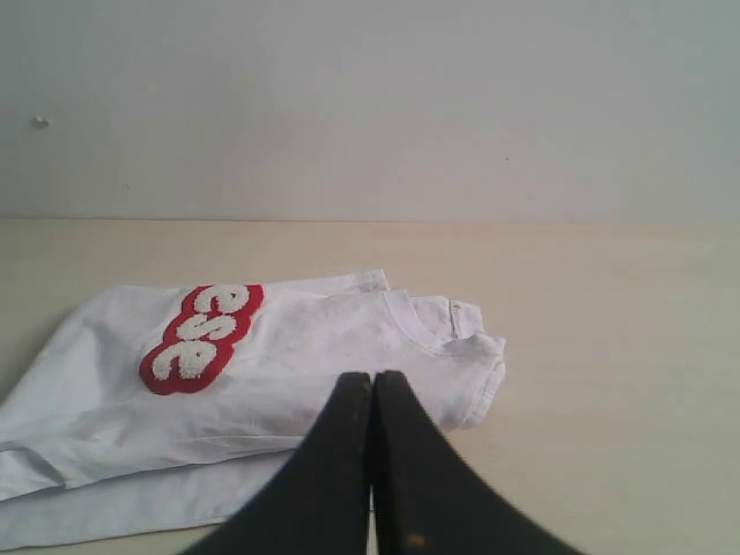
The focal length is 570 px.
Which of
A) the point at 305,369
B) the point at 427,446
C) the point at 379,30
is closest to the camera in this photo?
the point at 427,446

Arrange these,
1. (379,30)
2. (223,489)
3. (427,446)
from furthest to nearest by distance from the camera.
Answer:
1. (379,30)
2. (223,489)
3. (427,446)

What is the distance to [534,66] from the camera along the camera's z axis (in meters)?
0.564

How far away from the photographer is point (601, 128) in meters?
0.597

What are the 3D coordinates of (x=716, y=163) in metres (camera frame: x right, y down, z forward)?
(0.369, -0.100, 0.611)

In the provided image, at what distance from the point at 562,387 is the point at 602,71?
326 mm

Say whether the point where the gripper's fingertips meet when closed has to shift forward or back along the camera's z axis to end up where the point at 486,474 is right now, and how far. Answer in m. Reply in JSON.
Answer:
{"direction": "forward", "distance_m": 0.228}

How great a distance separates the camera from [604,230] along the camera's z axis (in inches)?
25.41

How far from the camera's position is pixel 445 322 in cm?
49.2

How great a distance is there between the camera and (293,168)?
64.9 centimetres

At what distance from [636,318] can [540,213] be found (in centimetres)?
20.0

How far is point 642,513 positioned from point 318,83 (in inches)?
18.36

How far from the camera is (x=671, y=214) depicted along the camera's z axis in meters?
0.651

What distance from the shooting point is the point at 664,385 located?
0.415 m

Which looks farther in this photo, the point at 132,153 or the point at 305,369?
the point at 132,153

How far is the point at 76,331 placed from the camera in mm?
464

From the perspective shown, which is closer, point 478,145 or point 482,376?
point 482,376

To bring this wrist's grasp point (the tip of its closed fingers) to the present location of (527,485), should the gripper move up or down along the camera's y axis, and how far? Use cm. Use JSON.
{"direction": "down", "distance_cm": 10.1}

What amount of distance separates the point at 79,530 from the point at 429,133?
46.9 centimetres

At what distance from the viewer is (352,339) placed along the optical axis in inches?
18.46

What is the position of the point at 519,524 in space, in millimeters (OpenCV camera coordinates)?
(18, 31, 67)

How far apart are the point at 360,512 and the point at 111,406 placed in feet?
1.234

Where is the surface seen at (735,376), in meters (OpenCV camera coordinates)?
(0.270, 0.087, 0.423)

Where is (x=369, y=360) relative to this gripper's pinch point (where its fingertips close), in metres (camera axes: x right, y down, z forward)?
(-0.001, 0.046, 0.325)

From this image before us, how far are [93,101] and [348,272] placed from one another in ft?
1.095

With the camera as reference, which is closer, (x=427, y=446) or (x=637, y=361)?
(x=427, y=446)

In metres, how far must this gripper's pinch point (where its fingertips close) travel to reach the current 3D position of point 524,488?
0.257
